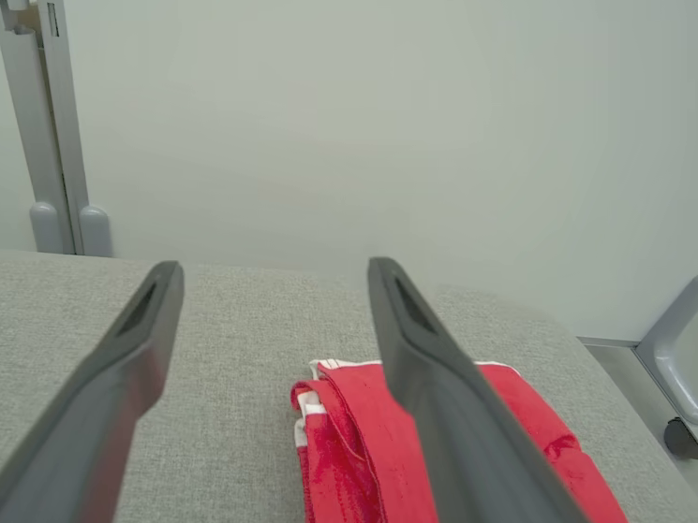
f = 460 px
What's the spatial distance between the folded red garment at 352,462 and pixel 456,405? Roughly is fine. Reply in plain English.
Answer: It comes to 15 cm.
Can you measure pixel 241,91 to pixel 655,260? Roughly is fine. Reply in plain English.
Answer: Best guess: 67 cm.
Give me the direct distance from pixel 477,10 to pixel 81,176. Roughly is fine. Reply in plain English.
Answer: That's roughly 53 cm.
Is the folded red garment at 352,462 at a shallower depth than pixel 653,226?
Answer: Yes.
